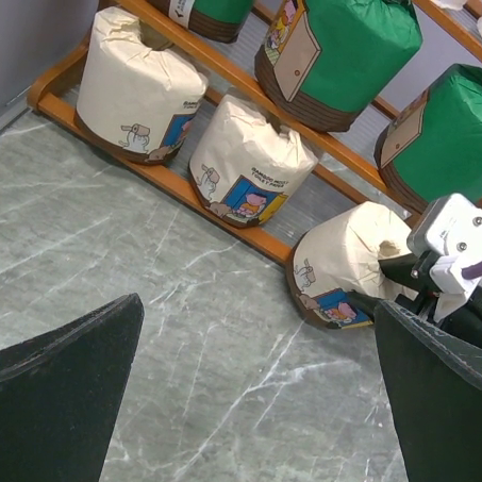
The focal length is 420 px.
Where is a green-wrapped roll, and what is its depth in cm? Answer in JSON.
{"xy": [462, 138], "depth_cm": 35.6}
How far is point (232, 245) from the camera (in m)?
0.50
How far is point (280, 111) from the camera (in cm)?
39.3
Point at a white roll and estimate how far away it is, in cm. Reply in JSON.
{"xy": [140, 95], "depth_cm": 37.8}
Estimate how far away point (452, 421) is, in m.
0.09
